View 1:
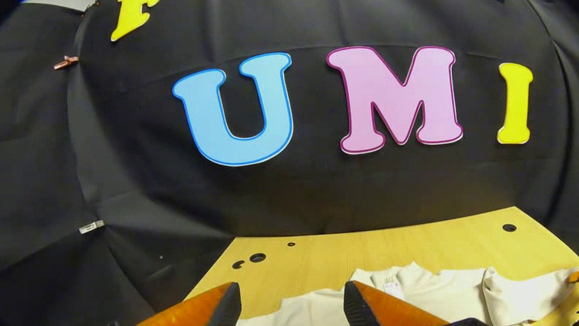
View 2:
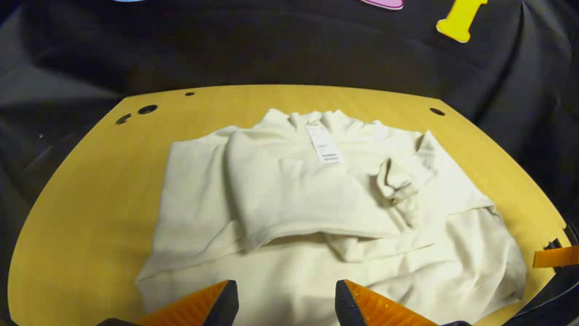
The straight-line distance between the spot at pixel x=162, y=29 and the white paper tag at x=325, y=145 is 516 mm.
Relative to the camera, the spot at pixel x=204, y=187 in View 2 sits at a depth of 284 mm.
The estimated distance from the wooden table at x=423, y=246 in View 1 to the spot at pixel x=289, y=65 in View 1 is 675 mm.
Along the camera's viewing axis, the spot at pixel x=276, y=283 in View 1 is 540 mm out.
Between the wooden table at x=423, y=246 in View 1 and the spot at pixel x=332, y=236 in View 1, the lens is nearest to the wooden table at x=423, y=246 in View 1.
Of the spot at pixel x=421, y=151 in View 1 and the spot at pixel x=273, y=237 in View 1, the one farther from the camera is the spot at pixel x=273, y=237 in View 1.
